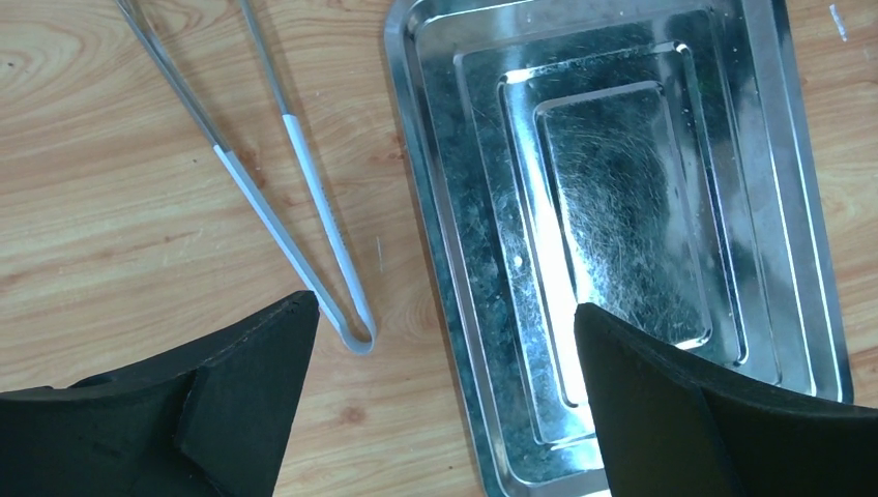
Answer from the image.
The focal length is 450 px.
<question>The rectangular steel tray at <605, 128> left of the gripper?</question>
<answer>no</answer>
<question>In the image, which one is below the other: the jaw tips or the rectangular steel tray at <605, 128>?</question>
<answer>the jaw tips</answer>
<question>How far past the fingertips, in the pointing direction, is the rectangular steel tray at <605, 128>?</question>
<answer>roughly 0.168m</answer>
